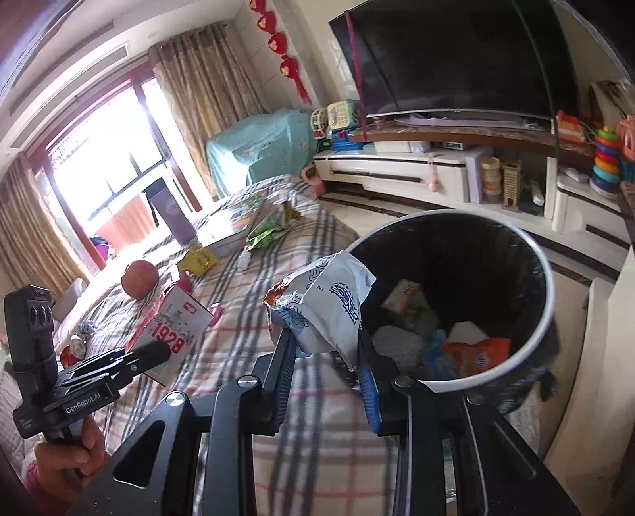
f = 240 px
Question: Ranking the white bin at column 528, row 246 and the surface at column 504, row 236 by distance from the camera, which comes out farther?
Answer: That's the surface at column 504, row 236.

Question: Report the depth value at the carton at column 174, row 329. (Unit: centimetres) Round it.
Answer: 18 cm from the camera.

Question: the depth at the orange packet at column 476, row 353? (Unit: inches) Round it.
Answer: Somewhere near 8 in.

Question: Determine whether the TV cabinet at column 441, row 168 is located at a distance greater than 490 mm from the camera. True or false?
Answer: True

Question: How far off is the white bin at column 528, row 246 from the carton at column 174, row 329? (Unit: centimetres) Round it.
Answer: ~32 cm

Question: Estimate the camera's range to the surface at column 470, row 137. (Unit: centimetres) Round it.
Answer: It's about 73 cm away.

